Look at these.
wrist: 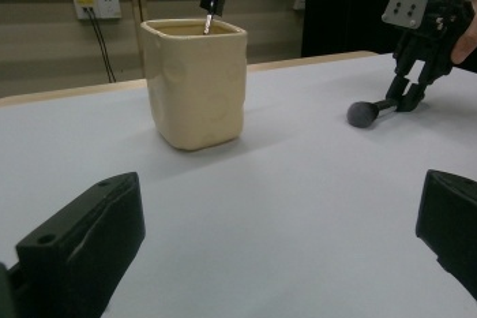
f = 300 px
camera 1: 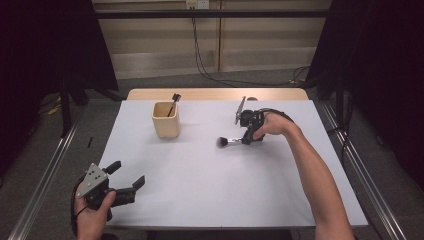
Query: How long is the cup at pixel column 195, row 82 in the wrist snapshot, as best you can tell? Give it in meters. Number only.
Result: 0.135
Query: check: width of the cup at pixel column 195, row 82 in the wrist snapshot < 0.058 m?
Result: No.
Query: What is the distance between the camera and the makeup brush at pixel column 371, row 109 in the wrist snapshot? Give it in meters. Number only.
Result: 0.349
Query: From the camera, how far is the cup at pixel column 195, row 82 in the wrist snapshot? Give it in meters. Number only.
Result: 0.253
